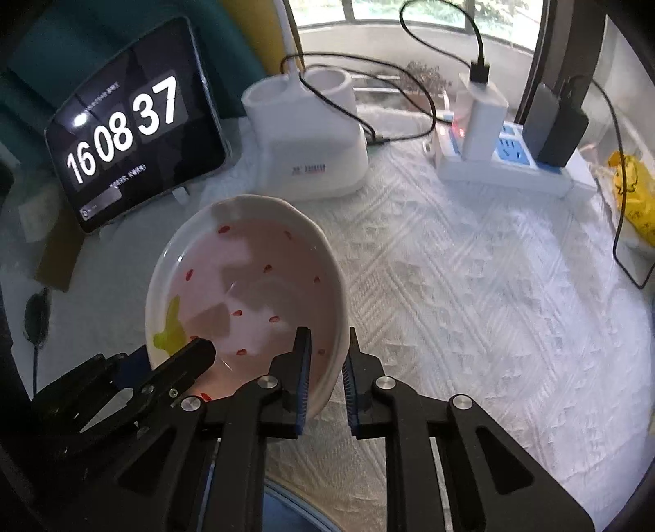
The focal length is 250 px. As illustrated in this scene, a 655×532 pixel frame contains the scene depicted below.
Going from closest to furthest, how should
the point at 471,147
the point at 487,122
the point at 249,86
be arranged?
the point at 487,122 → the point at 471,147 → the point at 249,86

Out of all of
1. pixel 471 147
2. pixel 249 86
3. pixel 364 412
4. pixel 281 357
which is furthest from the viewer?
pixel 249 86

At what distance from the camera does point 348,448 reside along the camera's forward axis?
0.127 metres

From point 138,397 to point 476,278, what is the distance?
0.680ft

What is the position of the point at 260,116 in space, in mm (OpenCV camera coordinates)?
(-50, -119, 170)

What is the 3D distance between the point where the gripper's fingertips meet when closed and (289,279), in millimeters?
43

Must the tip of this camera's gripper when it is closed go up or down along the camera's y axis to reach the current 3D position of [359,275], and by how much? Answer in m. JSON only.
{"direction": "up", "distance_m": 0.031}

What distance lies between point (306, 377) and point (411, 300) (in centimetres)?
9.6

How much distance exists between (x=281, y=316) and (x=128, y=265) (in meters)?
0.192

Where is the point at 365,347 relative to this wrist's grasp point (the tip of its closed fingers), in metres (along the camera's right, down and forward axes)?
(0.024, 0.013, 0.021)

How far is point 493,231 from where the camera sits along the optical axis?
0.530ft

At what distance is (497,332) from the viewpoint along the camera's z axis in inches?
5.35

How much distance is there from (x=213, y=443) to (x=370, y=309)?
0.397ft

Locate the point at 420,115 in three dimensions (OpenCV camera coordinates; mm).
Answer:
(97, -155, 210)

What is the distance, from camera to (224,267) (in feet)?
0.487

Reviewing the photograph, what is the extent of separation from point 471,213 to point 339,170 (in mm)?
112

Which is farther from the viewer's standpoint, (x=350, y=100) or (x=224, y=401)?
(x=350, y=100)

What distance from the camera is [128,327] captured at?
182 millimetres

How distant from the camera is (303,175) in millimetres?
198

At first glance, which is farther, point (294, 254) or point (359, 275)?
point (359, 275)

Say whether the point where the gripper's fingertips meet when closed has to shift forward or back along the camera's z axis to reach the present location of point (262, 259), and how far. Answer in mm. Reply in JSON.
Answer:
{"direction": "forward", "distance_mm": 21}

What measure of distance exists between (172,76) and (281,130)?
12.6cm

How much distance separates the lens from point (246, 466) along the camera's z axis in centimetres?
4.5

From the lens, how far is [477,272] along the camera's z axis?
153 mm

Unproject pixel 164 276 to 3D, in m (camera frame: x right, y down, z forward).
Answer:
(-0.094, 0.005, 0.127)

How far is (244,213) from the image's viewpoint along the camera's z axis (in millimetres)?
130

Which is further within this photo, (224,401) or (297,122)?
(297,122)
